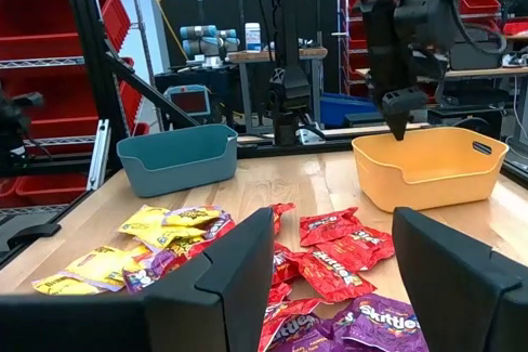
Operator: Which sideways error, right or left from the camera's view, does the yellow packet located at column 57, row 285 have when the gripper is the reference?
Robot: Left
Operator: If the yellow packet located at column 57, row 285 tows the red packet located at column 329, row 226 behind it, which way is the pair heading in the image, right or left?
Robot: Left
